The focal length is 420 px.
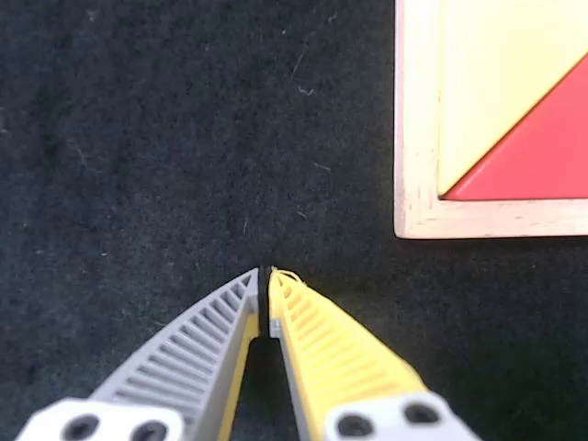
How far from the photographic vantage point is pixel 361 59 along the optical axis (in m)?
0.13

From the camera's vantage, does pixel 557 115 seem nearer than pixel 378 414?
No

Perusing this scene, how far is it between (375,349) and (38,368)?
11.4 cm

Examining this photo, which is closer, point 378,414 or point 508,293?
point 378,414

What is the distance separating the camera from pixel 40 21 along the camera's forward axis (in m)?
0.13

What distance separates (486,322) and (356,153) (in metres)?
0.07

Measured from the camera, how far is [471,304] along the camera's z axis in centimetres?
13.3

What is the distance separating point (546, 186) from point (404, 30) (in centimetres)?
6.2

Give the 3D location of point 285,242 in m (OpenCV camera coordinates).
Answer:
(0.000, 0.009, 0.133)

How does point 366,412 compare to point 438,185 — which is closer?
point 366,412

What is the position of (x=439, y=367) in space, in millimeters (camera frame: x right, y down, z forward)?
(50, 49, 136)

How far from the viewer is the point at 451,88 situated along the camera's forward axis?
0.408ft

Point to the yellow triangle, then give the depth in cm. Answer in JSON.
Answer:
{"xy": [495, 73], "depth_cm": 12.4}

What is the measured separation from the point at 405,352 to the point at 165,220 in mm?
88

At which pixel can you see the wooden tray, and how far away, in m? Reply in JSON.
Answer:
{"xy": [415, 148], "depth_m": 0.127}

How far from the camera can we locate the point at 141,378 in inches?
3.42

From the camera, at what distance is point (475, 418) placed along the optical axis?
137mm

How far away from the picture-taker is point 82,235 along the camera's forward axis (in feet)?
0.44

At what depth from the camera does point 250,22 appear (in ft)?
0.42
